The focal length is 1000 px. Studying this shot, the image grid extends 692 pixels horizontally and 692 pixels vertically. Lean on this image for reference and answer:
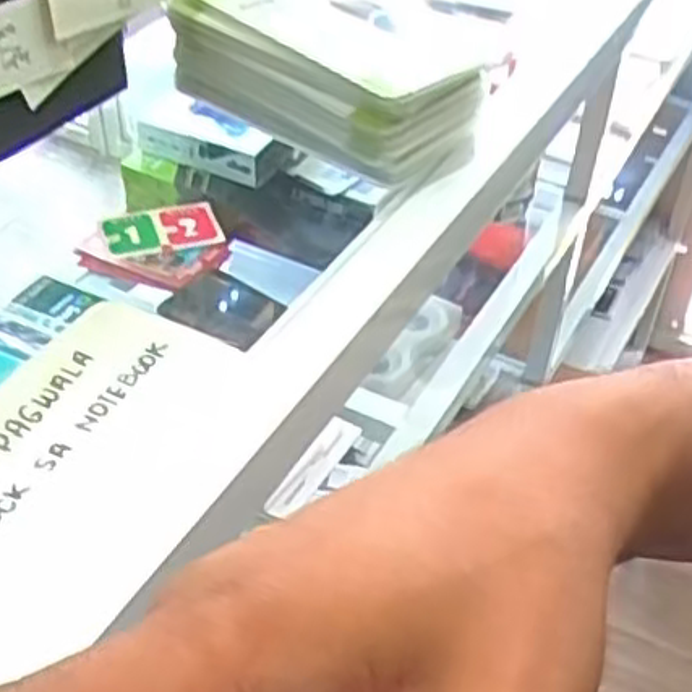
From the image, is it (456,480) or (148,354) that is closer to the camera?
(456,480)

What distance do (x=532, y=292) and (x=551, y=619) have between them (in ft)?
3.298

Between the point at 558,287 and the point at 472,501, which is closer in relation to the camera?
the point at 472,501

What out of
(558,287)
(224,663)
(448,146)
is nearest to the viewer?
(224,663)

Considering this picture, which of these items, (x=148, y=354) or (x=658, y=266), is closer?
(x=148, y=354)

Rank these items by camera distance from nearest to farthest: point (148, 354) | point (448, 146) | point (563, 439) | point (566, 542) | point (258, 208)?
1. point (566, 542)
2. point (563, 439)
3. point (148, 354)
4. point (448, 146)
5. point (258, 208)

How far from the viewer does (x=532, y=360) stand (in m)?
1.260

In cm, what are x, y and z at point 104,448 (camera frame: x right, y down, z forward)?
(-9.8, 4.2, 41.2)

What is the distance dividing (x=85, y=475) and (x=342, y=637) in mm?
251

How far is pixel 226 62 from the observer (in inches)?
22.84

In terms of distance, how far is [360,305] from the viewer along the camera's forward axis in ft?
2.113

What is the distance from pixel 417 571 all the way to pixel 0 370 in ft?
2.125

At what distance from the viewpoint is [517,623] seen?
0.180 m

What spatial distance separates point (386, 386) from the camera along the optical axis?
1.192m

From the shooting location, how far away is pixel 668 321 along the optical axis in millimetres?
2110

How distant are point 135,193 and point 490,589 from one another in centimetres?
81.4

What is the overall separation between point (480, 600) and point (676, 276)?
6.484ft

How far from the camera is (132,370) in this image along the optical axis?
442 mm

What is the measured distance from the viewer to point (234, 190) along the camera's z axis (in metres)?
0.940

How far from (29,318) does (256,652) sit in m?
0.707

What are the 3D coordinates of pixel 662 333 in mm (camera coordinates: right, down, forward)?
(674, -28, 2115)

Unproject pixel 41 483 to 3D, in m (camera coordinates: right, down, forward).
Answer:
(-0.119, 0.054, 0.397)

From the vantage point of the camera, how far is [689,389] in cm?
24.3
